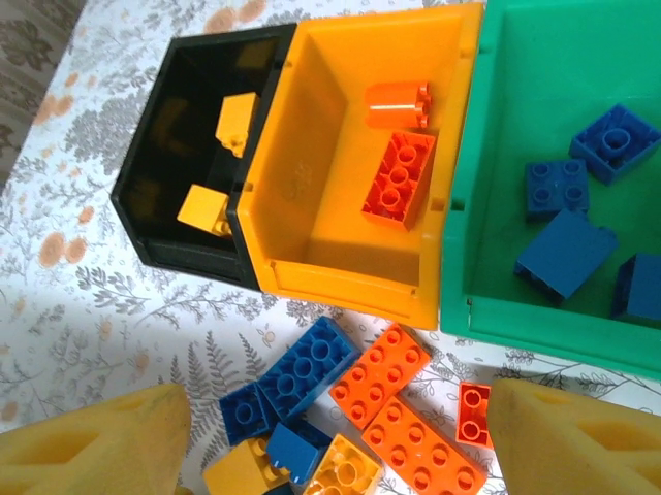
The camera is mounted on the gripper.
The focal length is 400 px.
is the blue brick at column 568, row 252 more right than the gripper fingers Yes.
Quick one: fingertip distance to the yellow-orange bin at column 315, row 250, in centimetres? The yellow-orange bin at column 315, row 250 is 21 centimetres away.
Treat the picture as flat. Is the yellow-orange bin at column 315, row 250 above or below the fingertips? The yellow-orange bin at column 315, row 250 appears above the fingertips in the picture.
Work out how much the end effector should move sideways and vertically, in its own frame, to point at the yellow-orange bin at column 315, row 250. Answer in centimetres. Move 1 centimetre left and 6 centimetres down.
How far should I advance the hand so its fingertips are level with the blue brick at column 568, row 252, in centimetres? Roughly 12 centimetres ahead of the tips.
